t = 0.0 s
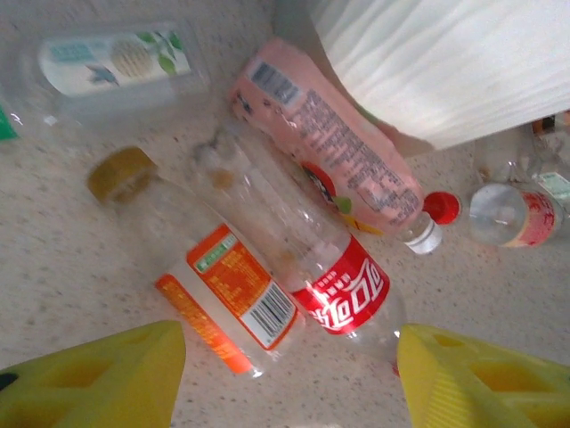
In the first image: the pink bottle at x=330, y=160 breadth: 5.9 centimeters.
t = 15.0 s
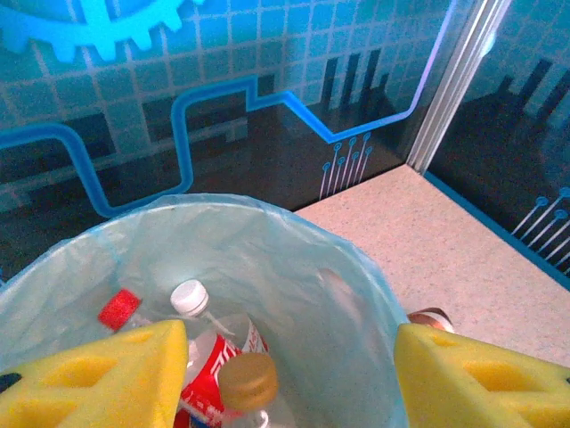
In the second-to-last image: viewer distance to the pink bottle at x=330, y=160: 24.9 centimeters.
